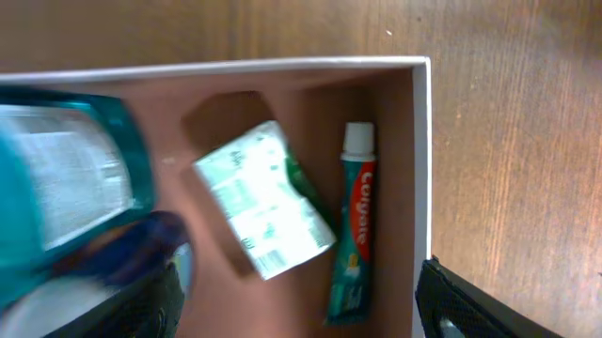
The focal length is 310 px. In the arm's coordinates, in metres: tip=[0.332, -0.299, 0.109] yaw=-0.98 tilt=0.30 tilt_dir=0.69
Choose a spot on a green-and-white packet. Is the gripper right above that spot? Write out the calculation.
Green-and-white packet: pixel (266, 199)
Spot straight below the gripper: (305, 205)
Gap right in the picture ≈ -0.022 m
Gap up in the picture ≈ 0.004 m
Picture right, in the arm's axes = (cos(yaw), sin(yaw)) = (cos(-0.98), sin(-0.98)) = (0.557, -0.830)
Picture up, in the arm's axes = (-sin(yaw), cos(yaw)) = (0.830, 0.557)
Move = gap right * picture right + gap up * picture up = -0.022 * (0.557, -0.830) + 0.004 * (0.830, 0.557) = (-0.009, 0.020) m
Target = tip + move = (0.332, -0.299) + (-0.009, 0.020) = (0.323, -0.279) m
Distance to move = sqrt((-0.009)^2 + 0.020^2) = 0.022 m
Lined up (within 0.02 m)? 0.022 >= 0.02, so no
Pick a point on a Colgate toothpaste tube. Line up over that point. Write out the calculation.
Colgate toothpaste tube: pixel (353, 234)
Spot straight below the gripper: (305, 205)
Gap right in the picture ≈ 0.031 m
Gap up in the picture ≈ -0.022 m
Picture right, in the arm's axes = (cos(yaw), sin(yaw)) = (cos(-0.98), sin(-0.98)) = (0.557, -0.830)
Picture up, in the arm's axes = (-sin(yaw), cos(yaw)) = (0.830, 0.557)
Move = gap right * picture right + gap up * picture up = 0.031 * (0.557, -0.830) + (-0.022) * (0.830, 0.557) = (-0.001, -0.038) m
Target = tip + move = (0.332, -0.299) + (-0.001, -0.038) = (0.331, -0.337) m
Distance to move = sqrt((-0.001)^2 + (-0.038)^2) = 0.038 m
Lined up before the move (within 0.02 m)? 0.038 >= 0.02, so no
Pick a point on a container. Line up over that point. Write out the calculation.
Container: pixel (420, 161)
Spot straight below the gripper: (305, 205)
Gap right in the picture ≈ 0.048 m
Gap up in the picture ≈ 0.033 m
Picture right, in the arm's axes = (cos(yaw), sin(yaw)) = (cos(-0.98), sin(-0.98)) = (0.557, -0.830)
Picture up, in the arm's axes = (-sin(yaw), cos(yaw)) = (0.830, 0.557)
Move = gap right * picture right + gap up * picture up = 0.048 * (0.557, -0.830) + 0.033 * (0.830, 0.557) = (0.054, -0.021) m
Target = tip + move = (0.332, -0.299) + (0.054, -0.021) = (0.386, -0.320) m
Distance to move = sqrt(0.054^2 + (-0.021)^2) = 0.058 m
Lined up before the move (within 0.02 m)? 0.058 >= 0.02, so no
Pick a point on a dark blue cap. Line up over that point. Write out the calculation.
Dark blue cap: pixel (132, 249)
Spot straight below the gripper: (305, 205)
Gap right in the picture ≈ -0.092 m
Gap up in the picture ≈ -0.020 m
Picture right, in the arm's axes = (cos(yaw), sin(yaw)) = (cos(-0.98), sin(-0.98)) = (0.557, -0.830)
Picture up, in the arm's axes = (-sin(yaw), cos(yaw)) = (0.830, 0.557)
Move = gap right * picture right + gap up * picture up = -0.092 * (0.557, -0.830) + (-0.020) * (0.830, 0.557) = (-0.068, 0.065) m
Target = tip + move = (0.332, -0.299) + (-0.068, 0.065) = (0.264, -0.234) m
Distance to move = sqrt((-0.068)^2 + 0.065^2) = 0.094 m
Lined up before the move (within 0.02 m)? 0.094 >= 0.02, so no
